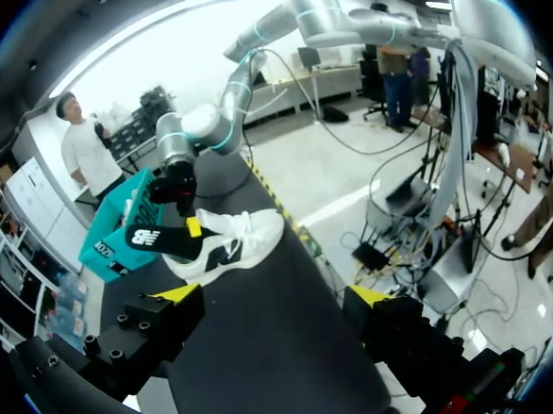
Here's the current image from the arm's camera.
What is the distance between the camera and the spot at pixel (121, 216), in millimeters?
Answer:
about 763 millimeters
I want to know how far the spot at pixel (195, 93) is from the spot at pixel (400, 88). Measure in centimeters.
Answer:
about 286.3 centimeters
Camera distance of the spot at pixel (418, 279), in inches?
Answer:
about 32.0 inches
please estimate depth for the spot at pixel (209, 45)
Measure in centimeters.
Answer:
about 215.4 centimeters
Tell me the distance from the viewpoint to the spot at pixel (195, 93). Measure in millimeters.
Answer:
about 2523 millimeters
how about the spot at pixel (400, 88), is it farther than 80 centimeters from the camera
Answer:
yes
